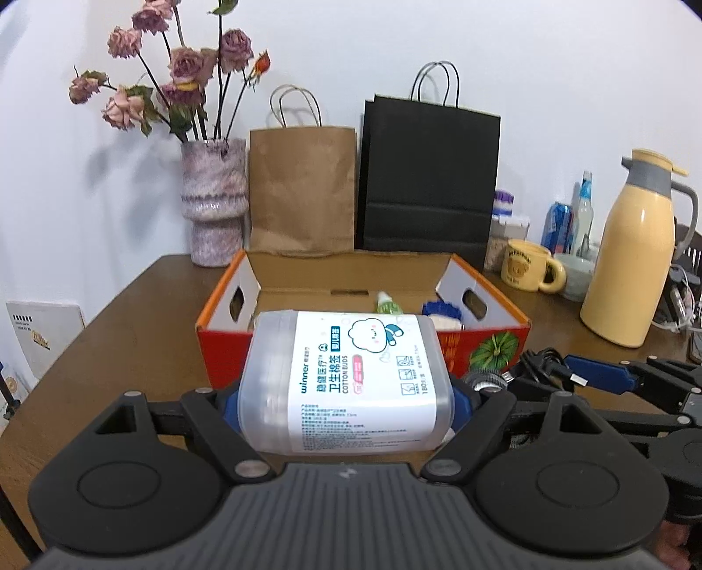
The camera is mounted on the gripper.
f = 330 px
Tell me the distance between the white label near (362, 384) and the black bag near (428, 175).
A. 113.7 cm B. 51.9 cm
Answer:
B
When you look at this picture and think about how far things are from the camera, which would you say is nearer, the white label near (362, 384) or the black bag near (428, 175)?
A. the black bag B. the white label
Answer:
B
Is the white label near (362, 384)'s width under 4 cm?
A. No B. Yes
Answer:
A
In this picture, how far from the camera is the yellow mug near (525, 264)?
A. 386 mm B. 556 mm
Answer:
B
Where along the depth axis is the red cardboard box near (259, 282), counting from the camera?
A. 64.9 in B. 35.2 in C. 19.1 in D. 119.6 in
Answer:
C
